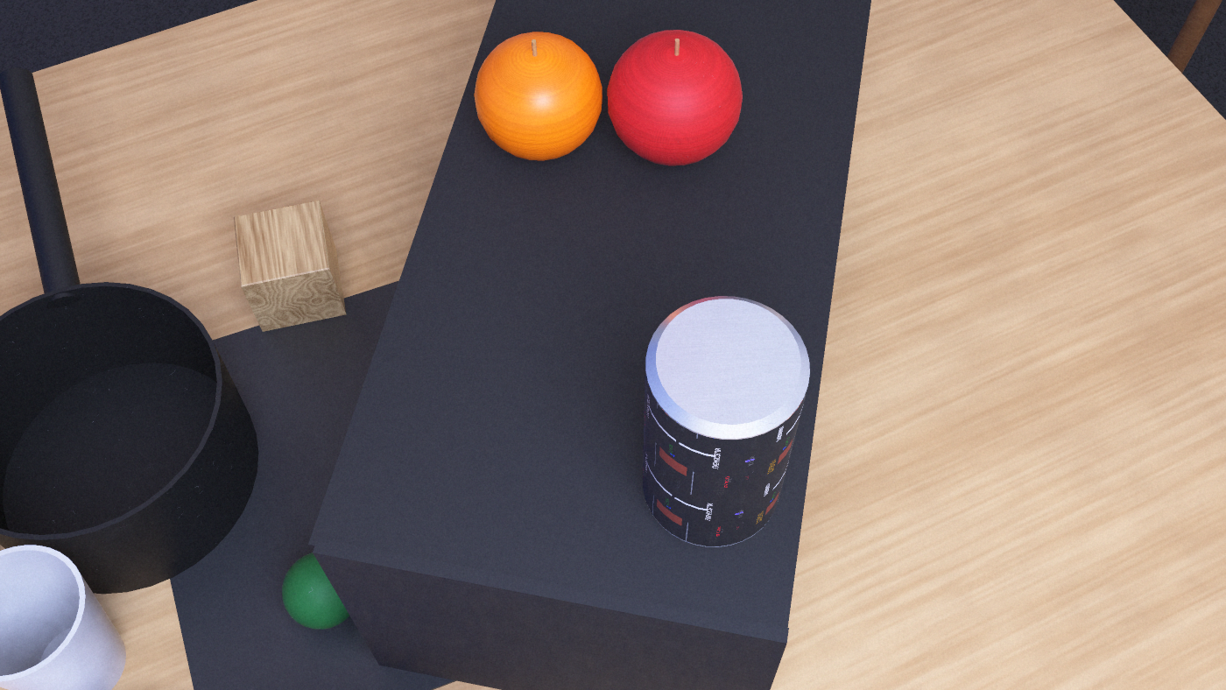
the can at (x=721, y=418) further than 80 cm from cam
No.
nearer the camera? pixel (x=543, y=601) or the cube at (x=289, y=265)
Answer in a sentence.
Pixel (x=543, y=601) is nearer.
Does the pot at (x=109, y=406) fall at a range of less than 36 cm from the camera?
No.
For pixel (x=493, y=543) and the ball at (x=312, y=595), which is farther from the camera? Answer in a sentence.
The ball at (x=312, y=595), it's more distant.
Taking 60 cm as the threshold, is pixel (x=57, y=260) beyond it from the camera?
Yes.
Pixel (x=873, y=233) or pixel (x=135, y=556): which one is nearer the camera? Tell me briefly.
Looks like pixel (x=135, y=556).
